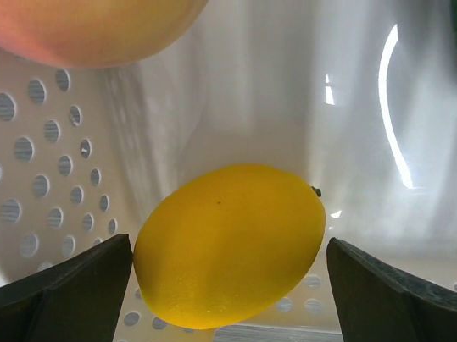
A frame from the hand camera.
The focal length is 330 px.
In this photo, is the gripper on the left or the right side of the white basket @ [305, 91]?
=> left
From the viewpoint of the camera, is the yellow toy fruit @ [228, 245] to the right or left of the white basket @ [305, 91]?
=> left
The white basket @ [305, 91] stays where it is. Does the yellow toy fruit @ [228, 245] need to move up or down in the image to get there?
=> up
